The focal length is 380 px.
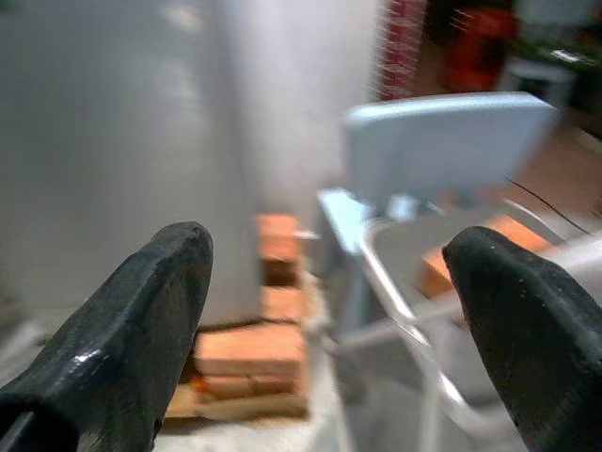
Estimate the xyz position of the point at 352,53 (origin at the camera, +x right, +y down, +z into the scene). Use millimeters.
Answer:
(119, -392, 861)

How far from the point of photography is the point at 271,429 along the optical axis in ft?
2.703

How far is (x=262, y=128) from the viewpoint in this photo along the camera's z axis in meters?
0.931

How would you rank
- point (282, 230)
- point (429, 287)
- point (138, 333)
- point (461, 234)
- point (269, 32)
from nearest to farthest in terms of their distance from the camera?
point (138, 333) → point (461, 234) → point (429, 287) → point (269, 32) → point (282, 230)

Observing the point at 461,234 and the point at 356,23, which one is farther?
the point at 356,23

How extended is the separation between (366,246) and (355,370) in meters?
0.391

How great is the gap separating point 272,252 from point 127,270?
0.877 m

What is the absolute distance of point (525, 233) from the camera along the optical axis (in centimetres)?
62.4

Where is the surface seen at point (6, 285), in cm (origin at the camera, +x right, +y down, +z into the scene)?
(-57.1, 11.8, 72.9)

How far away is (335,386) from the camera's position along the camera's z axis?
0.891m

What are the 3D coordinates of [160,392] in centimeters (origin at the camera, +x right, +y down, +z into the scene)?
(-2.7, 3.2, 7.2)

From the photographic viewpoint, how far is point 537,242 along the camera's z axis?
0.610 metres

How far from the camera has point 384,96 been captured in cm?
92.1

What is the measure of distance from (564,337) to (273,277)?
0.921 meters

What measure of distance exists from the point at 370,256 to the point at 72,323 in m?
0.630

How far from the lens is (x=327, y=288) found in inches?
44.22

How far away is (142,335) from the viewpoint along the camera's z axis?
0.207ft

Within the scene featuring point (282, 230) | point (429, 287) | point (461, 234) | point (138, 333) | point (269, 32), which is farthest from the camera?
point (282, 230)

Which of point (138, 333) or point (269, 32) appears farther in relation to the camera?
point (269, 32)

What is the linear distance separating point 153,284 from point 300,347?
0.746m

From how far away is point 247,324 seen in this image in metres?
0.808

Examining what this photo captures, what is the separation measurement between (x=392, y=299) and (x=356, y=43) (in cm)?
58.9

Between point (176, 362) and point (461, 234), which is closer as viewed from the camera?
point (176, 362)
